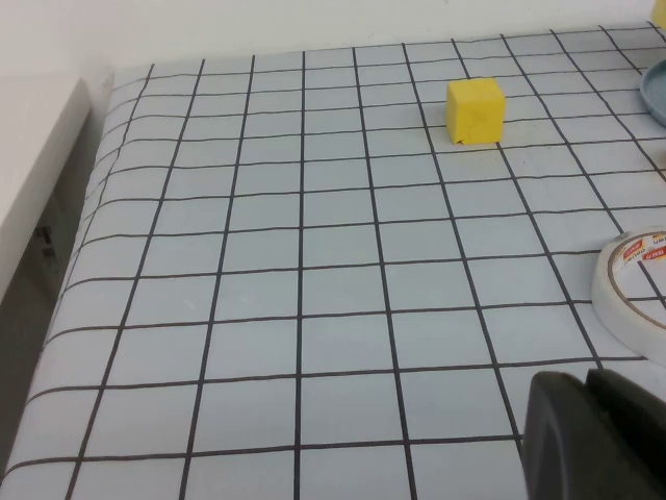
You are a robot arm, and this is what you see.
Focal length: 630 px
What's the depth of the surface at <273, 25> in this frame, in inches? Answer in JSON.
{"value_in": 22.5}
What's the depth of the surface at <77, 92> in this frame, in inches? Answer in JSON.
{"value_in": 22.4}
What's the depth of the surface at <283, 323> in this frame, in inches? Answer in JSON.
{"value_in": 12.8}
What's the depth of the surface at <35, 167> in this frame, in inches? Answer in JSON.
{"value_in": 18.6}
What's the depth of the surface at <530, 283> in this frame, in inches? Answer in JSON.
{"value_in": 13.3}
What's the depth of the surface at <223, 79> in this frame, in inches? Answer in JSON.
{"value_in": 21.7}
